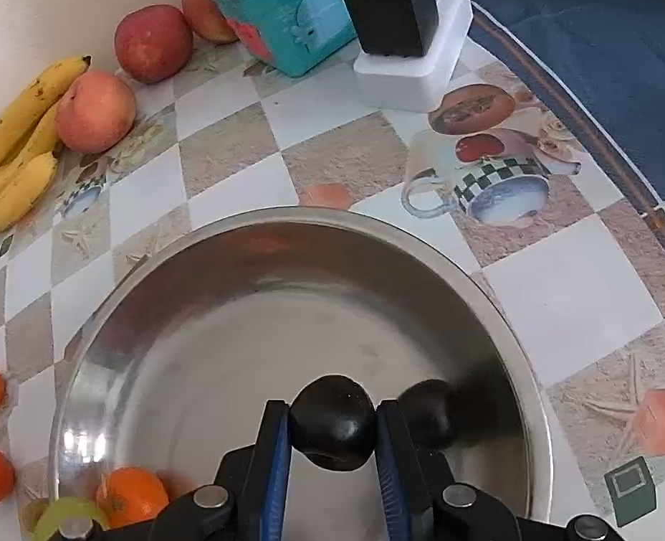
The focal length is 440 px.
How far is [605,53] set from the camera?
22.6cm

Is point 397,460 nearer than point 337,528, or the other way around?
point 397,460

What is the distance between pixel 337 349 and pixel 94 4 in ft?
1.376

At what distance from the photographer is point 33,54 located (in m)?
0.350

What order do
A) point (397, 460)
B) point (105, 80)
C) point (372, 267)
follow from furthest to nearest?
point (105, 80) > point (372, 267) > point (397, 460)

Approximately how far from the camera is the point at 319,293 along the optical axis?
0.206 meters

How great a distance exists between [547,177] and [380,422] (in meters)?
0.159

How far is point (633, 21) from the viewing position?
0.233 m

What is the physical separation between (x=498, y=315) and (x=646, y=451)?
0.295 ft

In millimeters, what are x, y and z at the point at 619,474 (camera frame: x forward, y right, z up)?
(135, 116, -79)

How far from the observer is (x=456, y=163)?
0.723 feet

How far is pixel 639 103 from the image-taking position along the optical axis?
203mm

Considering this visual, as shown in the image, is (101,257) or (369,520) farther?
(101,257)

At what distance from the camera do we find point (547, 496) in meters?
0.117

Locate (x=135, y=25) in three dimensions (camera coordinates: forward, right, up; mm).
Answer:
(316, -171, 218)

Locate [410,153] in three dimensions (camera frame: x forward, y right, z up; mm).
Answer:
(232, 42, 64)

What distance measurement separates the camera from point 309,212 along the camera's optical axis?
0.194 metres

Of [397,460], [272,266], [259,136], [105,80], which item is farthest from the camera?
[105,80]

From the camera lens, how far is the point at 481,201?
20.7 cm

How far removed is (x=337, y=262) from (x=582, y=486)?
144mm

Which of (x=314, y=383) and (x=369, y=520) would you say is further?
(x=369, y=520)

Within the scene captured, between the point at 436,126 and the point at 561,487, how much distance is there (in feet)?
0.637

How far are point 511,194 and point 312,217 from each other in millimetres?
99
